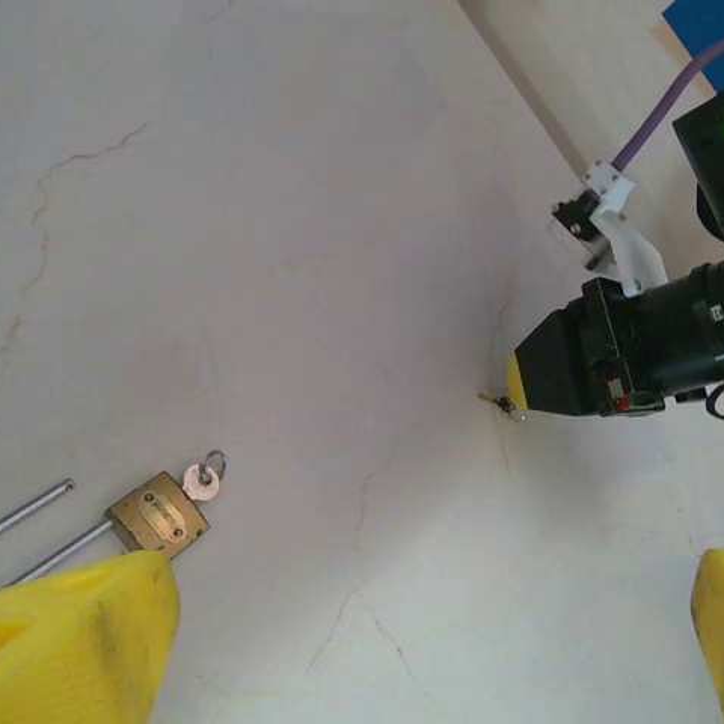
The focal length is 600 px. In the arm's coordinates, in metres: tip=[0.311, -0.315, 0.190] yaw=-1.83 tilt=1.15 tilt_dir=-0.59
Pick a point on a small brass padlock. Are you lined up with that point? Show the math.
Small brass padlock: pixel (160, 516)
Where the gripper would land if lowered straight down: (153, 681)
Error right in the picture ≈ -0.014 m
Error up in the picture ≈ 0.053 m
Picture right, in the arm's axes = (cos(yaw), sin(yaw)) = (cos(-1.83), sin(-1.83)) = (-0.256, -0.967)
Picture up, in the arm's axes = (-sin(yaw), cos(yaw)) = (0.967, -0.256)
Move = error right · picture right + error up · picture up = -0.014 · (-0.256, -0.967) + 0.053 · (0.967, -0.256) = (0.055, 0.000) m
Goal = tip + move = (0.311, -0.315) + (0.055, 0.000) = (0.366, -0.315) m
Length of the move = √(0.055² + 0.000²) = 0.055 m
Lined up (within 0.02 m)? 0.055 ≥ 0.02, so no
